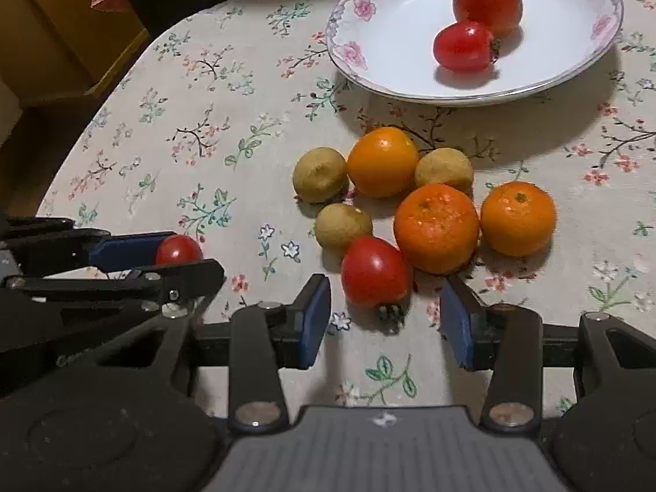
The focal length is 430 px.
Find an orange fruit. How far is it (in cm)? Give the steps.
Location: (436, 223)
Opposite edges: (417, 267), (456, 189)
Span in the image = sqrt((456 - 417)^2 + (267 - 189)^2) = 87 px
True span ≈ 3.5 cm
Distance from the camera = focal length * true span / span in the image = 430 * 3.5 / 87 = 17.3 cm
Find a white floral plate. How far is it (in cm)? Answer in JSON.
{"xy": [381, 30], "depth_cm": 28.2}
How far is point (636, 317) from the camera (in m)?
0.147
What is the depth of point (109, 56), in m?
0.732
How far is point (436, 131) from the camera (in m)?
0.233
